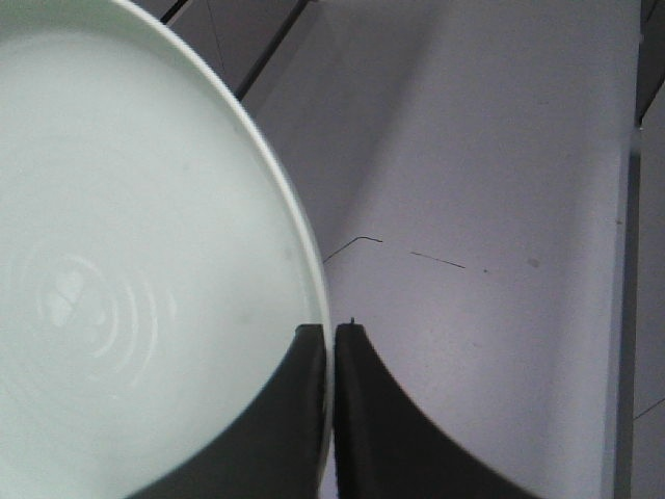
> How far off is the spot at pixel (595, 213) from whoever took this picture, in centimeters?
about 141.9 centimeters
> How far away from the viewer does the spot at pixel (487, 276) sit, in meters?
about 1.315 meters
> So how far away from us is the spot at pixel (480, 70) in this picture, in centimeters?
about 180.1 centimeters
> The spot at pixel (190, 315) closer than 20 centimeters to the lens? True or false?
true
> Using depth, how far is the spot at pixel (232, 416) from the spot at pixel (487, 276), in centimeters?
about 124.5 centimeters
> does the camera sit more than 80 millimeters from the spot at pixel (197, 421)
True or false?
true
